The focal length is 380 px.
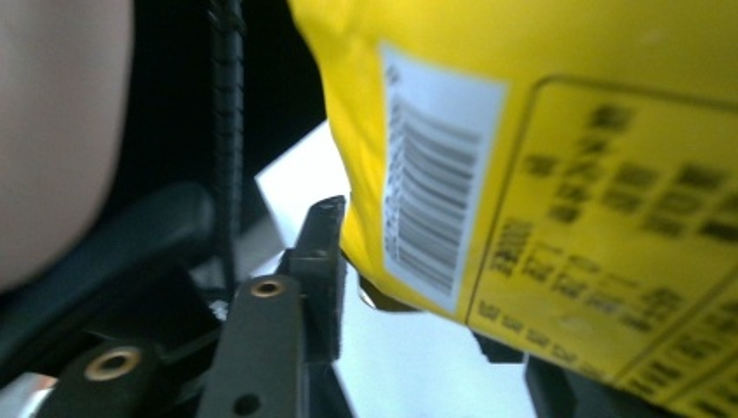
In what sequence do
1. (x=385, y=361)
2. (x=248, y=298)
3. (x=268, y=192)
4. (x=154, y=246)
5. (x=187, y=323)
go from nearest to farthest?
(x=248, y=298) < (x=385, y=361) < (x=154, y=246) < (x=187, y=323) < (x=268, y=192)

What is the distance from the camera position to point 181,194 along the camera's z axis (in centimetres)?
31.3

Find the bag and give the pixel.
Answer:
(557, 155)

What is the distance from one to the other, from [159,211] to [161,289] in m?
0.064

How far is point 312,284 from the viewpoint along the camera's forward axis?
0.082 meters

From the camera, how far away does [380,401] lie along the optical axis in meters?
0.222

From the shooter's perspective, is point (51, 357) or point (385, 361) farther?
point (51, 357)

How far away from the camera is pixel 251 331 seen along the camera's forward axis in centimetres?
6.4

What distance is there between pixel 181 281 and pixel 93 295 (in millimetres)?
62

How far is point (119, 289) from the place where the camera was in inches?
11.08

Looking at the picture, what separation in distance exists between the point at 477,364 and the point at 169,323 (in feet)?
0.857

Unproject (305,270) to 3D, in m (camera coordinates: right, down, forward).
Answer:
(-0.014, 0.013, 0.082)

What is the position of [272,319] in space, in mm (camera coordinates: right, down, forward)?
(-17, 20, 67)

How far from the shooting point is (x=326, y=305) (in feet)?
0.268

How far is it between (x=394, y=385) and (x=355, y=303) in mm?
66

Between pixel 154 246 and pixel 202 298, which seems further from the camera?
pixel 202 298

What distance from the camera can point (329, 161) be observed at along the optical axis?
1.271 feet

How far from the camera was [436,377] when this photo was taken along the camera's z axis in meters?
0.214
